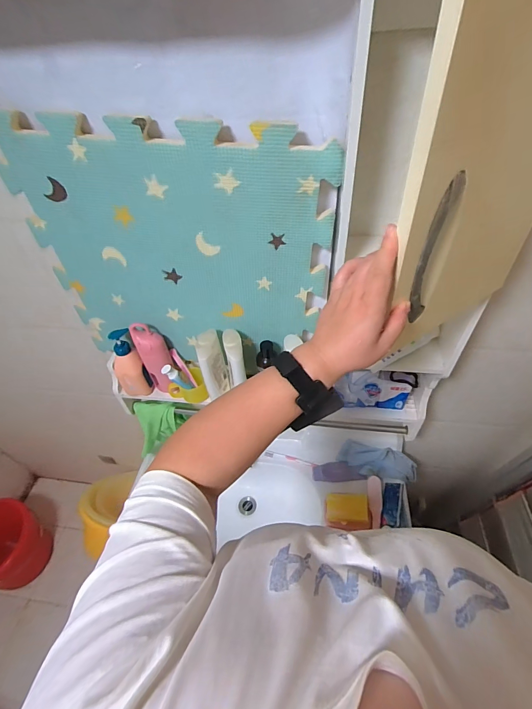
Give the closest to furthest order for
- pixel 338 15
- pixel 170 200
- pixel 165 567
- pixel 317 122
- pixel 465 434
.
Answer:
pixel 165 567 → pixel 338 15 → pixel 317 122 → pixel 170 200 → pixel 465 434

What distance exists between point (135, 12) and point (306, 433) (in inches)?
40.59

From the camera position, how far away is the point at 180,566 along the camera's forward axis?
242mm

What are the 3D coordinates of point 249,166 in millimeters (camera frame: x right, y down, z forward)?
(-24, -273, 485)

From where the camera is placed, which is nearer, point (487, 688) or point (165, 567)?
point (487, 688)

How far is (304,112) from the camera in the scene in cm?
46.4

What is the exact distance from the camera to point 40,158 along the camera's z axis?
1.664 feet

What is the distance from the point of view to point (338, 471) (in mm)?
1070

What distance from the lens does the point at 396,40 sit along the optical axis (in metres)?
0.33

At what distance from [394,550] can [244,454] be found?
0.15 metres

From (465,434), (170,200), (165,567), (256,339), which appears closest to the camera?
(165,567)

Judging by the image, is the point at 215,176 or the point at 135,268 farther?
the point at 135,268

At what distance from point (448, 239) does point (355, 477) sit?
2.895 ft

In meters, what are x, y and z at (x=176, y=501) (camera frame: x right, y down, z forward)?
(-0.077, 0.127, 0.288)

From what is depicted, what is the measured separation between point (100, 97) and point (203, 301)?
356 millimetres

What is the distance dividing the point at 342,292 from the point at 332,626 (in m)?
0.28

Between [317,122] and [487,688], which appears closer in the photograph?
[487,688]

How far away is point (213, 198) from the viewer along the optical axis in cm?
52.4

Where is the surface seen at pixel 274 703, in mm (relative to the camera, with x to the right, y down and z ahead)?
(4, 172, 164)

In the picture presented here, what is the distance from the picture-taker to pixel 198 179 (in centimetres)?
50.3

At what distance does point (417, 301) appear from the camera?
370 millimetres

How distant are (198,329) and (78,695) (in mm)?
651

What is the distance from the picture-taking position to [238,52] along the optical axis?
1.391ft
